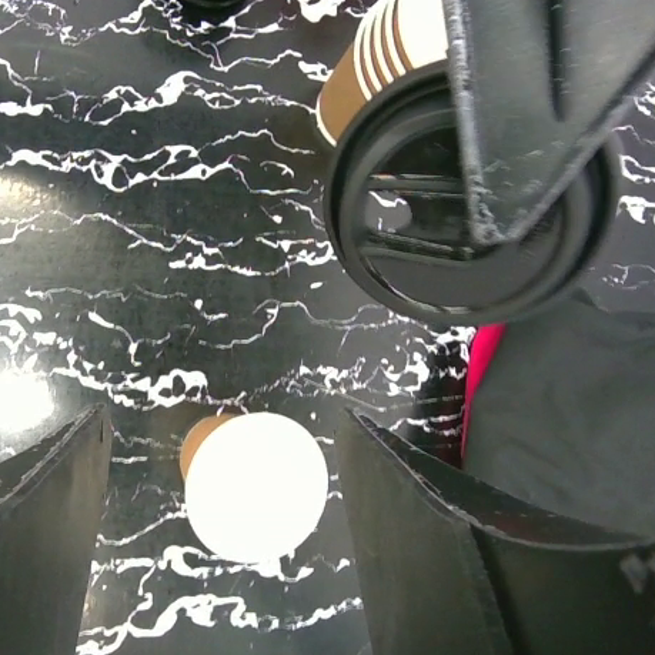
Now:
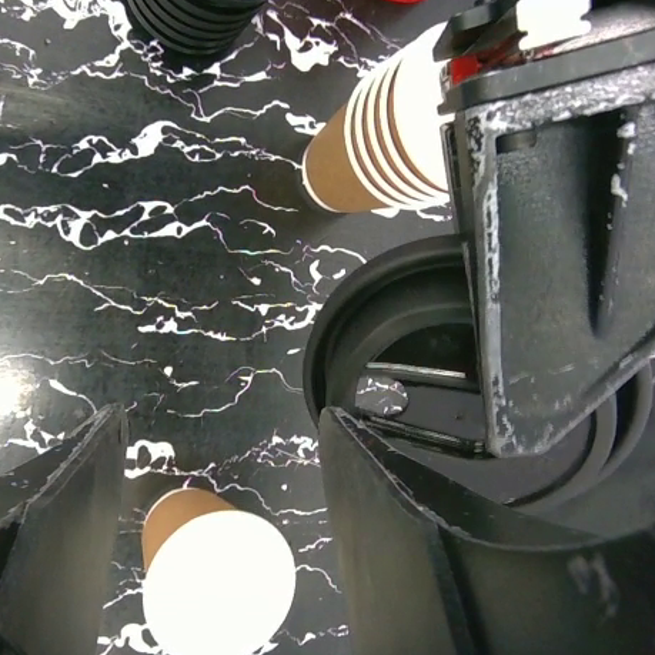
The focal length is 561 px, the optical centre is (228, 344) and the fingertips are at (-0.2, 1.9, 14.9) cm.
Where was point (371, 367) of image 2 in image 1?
[375, 177]
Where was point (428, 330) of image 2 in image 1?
[423, 139]
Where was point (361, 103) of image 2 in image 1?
[368, 30]
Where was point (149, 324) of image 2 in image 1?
[178, 260]
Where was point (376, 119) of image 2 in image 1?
[382, 39]
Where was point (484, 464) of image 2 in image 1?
[471, 267]
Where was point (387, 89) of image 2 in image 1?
[391, 10]
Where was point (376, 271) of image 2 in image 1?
[376, 102]
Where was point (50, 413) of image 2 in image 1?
[90, 344]
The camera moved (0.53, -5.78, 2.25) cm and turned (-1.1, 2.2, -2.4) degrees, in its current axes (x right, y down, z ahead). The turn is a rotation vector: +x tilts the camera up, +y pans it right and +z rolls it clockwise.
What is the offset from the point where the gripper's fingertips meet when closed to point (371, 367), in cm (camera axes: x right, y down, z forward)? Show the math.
Same point in image 1: (375, 177)
Lens distortion: small
Corrected for the turn = (375, 177) rotated by (1.1, -2.2, 2.4) degrees = (360, 173)
Shift in y = 173 − 367 = -194 px
Pixels from centre = 173 − 344 = -171 px
Depth = (focal length × move down − pixels from centre × move ahead) / shift = (561 × (-5.78) − (-171) × 2.25) / (-194) = (-3242.58 − (-384.75)) / (-194) = -2857.83 / (-194) = 14.7 cm
Right of the camera = (x − centre x) × depth / focal length = (371 − 228) × 14.7 / 561 = 3.7 cm
Down from the camera = (y − centre y) × depth / focal length = (367 − 344) × 14.7 / 561 = 0.6 cm
Offset = (right, down, depth) − fingertips = (3.7, 0.6, 14.7) − (-0.2, 1.9, 14.9) = (3.9, -1.3, -0.2) cm
Between the fingers? maybe
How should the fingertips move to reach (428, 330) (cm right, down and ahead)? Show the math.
Same point in image 1: (423, 139)
Lens distortion: small
Corrected for the turn = (423, 139) rotated by (1.1, -2.2, 2.4) degrees = (409, 137)
Shift in y = 137 − 330 = -193 px
Pixels from centre = 137 − 344 = -207 px
Depth = (focal length × move down − pixels from centre × move ahead) / shift = (561 × (-5.78) − (-207) × 2.25) / (-193) = (-3242.58 − (-465.75)) / (-193) = -2776.83 / (-193) = 14.4 cm
Right of the camera = (x − centre x) × depth / focal length = (428 − 228) × 14.4 / 561 = 5.1 cm
Down from the camera = (y − centre y) × depth / focal length = (330 − 344) × 14.4 / 561 = -0.4 cm
Offset = (right, down, depth) − fingertips = (5.1, -0.4, 14.4) − (-0.2, 1.9, 14.9) = (5.3, -2.3, -0.5) cm
Between the fingers? no
